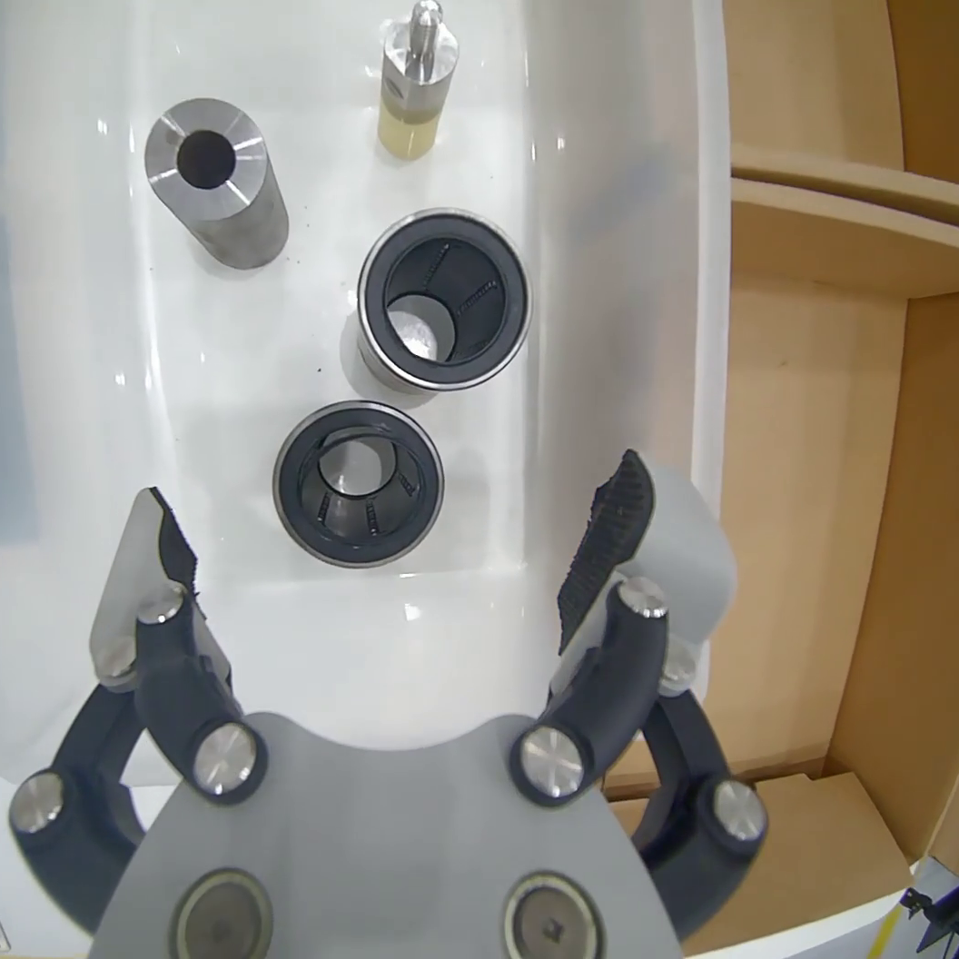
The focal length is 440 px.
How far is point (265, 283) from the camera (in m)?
0.186
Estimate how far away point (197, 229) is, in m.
0.142
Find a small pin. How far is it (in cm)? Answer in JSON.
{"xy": [415, 82], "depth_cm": 14.0}
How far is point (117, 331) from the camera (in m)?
0.180
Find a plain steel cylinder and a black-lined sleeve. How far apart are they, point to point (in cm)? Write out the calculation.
Plain steel cylinder: pixel (231, 210), depth: about 13.6 cm
Black-lined sleeve: pixel (359, 549), depth: about 13.9 cm
Difference across the image: about 11.6 cm
Depth difference = 13.9 - 13.6 = 0.3 cm
Total distance = sqrt(difference across the image^2 + depth difference^2) = sqrt(11.6^2 + 0.3^2) = 11.6 cm
